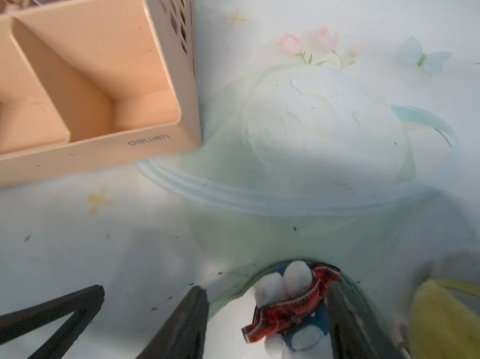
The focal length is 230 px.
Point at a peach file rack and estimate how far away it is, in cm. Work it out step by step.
Pixel: (64, 86)
Edge pixels: (45, 5), (79, 171)
Size in pixels = sqrt((79 - 45)^2 + (171 - 5)^2) = 169 px
True size ≈ 11.4 cm
Depth = focal length * true size / size in pixels = 230 * 11.4 / 169 = 15.5 cm
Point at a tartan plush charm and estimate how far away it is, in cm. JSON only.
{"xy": [282, 315], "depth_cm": 12.5}
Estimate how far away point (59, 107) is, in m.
0.153
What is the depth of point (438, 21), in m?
0.238
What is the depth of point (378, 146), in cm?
19.8
